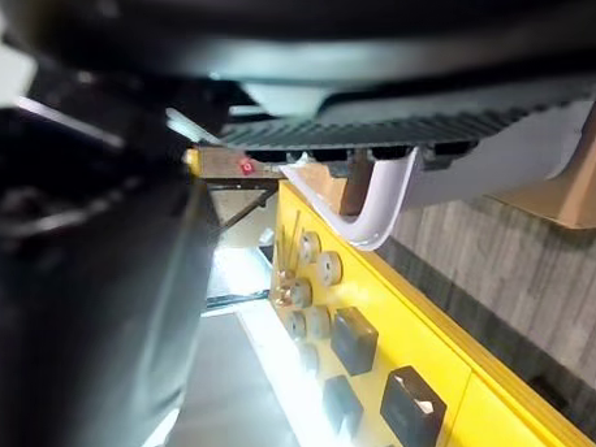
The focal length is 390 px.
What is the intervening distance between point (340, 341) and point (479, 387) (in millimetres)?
352

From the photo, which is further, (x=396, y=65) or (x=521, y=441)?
(x=521, y=441)

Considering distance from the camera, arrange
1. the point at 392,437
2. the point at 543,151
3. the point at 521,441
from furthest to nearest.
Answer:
the point at 392,437 → the point at 521,441 → the point at 543,151

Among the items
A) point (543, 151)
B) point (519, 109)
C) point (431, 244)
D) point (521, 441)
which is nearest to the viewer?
point (519, 109)

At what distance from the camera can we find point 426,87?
58 millimetres

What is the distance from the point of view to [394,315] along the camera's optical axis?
839 mm

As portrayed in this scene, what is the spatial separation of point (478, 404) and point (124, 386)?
0.738 metres

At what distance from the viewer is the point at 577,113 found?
0.451 metres

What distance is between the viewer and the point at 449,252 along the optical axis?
38.70 inches

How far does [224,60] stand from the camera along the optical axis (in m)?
0.051

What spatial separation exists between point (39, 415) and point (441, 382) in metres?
0.792

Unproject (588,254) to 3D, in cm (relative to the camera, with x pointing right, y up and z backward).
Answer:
(52.8, -5.6, -69.1)

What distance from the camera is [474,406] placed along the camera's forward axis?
2.157ft

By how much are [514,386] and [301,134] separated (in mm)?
684

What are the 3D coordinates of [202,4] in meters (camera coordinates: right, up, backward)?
(-0.010, 0.024, -0.045)

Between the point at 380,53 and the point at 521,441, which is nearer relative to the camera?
the point at 380,53

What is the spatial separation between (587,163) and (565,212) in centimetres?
7.0

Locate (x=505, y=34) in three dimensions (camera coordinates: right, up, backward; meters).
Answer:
(0.025, 0.023, -0.047)

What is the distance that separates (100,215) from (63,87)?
19 millimetres

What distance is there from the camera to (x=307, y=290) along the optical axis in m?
1.171

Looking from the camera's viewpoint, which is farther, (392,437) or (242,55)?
(392,437)

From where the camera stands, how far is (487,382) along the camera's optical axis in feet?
2.064

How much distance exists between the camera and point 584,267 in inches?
27.48
